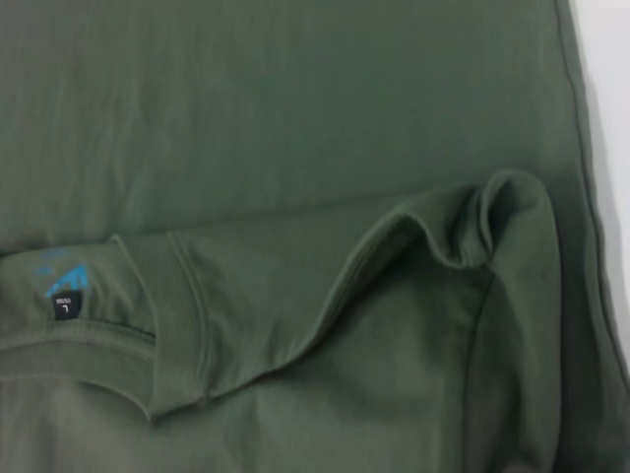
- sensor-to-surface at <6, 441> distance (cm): 30
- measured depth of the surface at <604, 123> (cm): 22
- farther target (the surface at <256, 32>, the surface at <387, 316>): surface at <256, 32>
